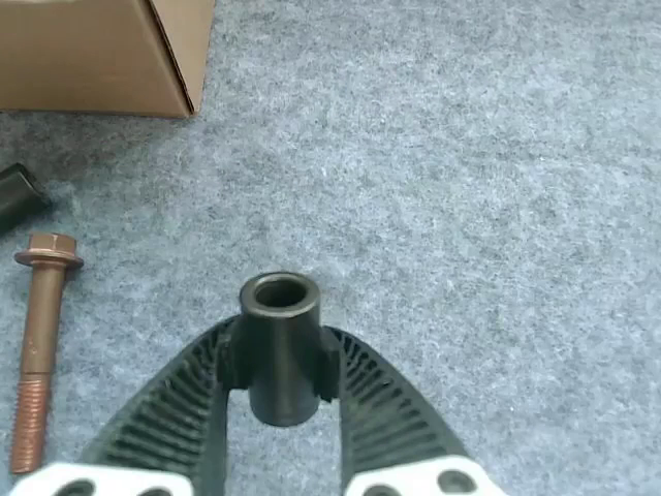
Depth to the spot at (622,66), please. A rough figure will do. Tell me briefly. I'd estimate 200 mm.
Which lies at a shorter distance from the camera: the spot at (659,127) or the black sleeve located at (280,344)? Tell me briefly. Should be the black sleeve located at (280,344).
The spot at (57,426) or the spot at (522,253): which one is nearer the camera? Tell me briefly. Looks like the spot at (57,426).
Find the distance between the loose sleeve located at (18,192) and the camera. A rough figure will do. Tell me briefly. The depth is 162 mm.
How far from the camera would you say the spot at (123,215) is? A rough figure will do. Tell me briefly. It's about 172 mm away.
